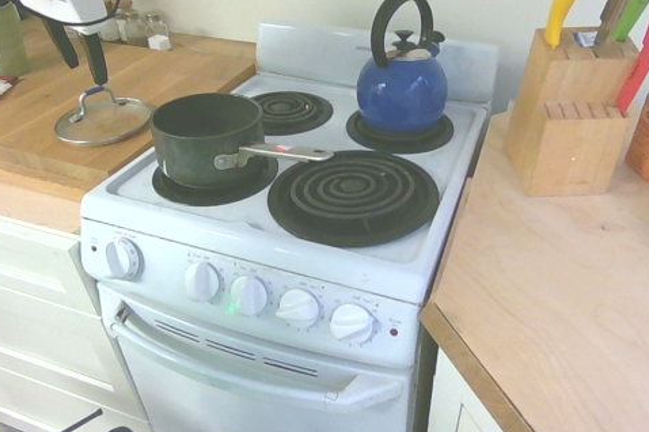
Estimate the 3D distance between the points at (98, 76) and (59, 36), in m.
0.099
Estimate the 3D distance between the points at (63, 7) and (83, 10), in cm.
4.3
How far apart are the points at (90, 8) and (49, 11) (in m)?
0.099
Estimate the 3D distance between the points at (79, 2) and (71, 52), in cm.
17.9
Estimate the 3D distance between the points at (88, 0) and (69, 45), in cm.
17.1
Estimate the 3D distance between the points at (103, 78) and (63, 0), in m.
0.132
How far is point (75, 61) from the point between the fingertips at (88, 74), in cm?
4.1
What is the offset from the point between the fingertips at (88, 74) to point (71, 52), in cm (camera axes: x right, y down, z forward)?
-3.1, -3.6, 0.5
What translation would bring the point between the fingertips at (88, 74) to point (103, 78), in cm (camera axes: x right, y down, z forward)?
3.7, 1.2, -2.9
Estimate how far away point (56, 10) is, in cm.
73.9
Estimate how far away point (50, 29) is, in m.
0.810
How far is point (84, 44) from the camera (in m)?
0.758
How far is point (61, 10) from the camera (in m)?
0.727
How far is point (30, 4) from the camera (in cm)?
79.1
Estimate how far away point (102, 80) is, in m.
0.812
